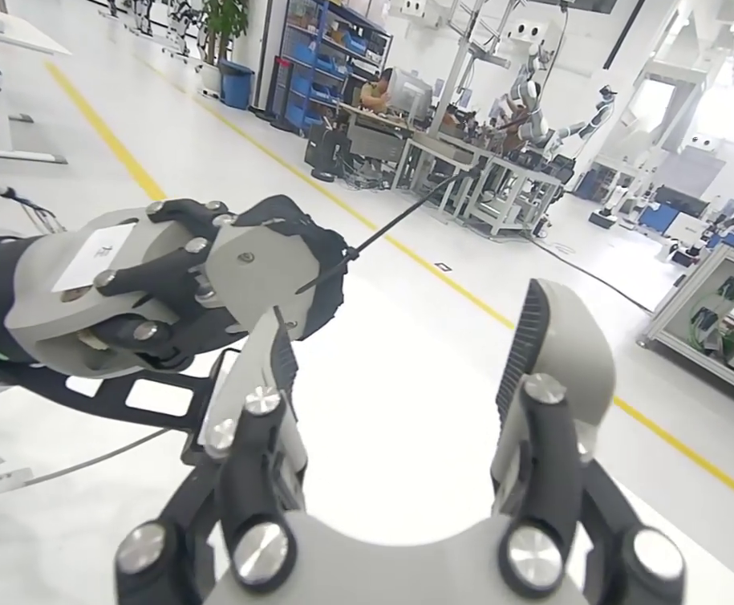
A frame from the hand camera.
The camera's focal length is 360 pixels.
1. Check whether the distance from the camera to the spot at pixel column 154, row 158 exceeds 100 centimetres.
yep
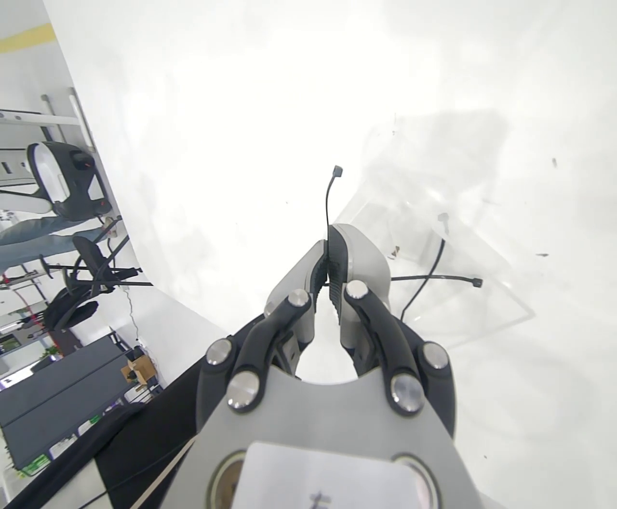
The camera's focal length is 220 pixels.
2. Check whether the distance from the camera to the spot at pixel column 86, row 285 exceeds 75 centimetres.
yep
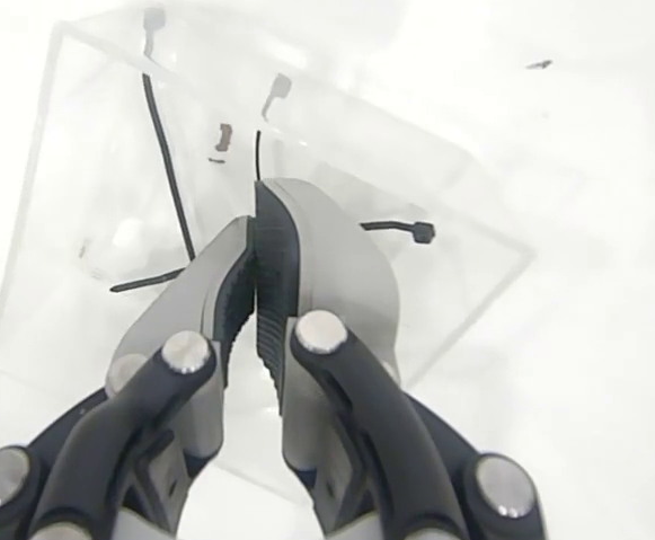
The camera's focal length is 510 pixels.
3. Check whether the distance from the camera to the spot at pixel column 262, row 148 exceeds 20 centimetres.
nope
